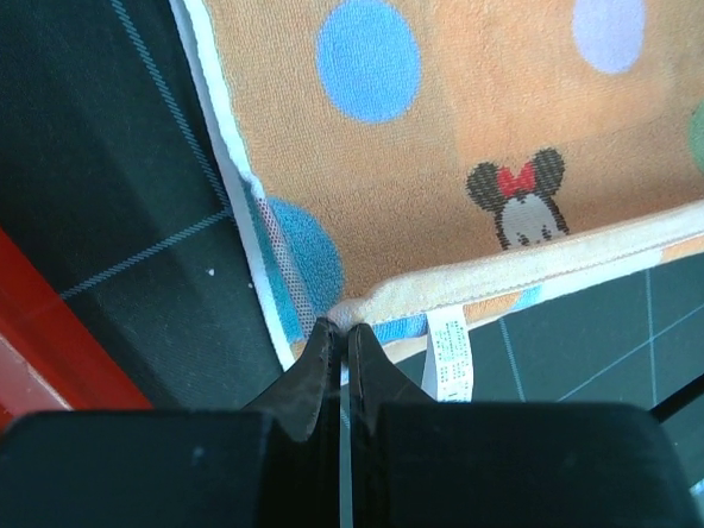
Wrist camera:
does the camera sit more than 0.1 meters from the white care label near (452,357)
yes
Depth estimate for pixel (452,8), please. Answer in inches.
Roughly 7.5 inches.
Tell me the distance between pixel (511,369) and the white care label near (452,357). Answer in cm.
approx 14.0 centimeters
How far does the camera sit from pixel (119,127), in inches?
Pixel (119,127) sits about 6.7 inches away.
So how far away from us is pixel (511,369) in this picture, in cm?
Close to 28.4 centimeters.
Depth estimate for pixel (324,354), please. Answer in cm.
Estimated at 11.0 centimeters.
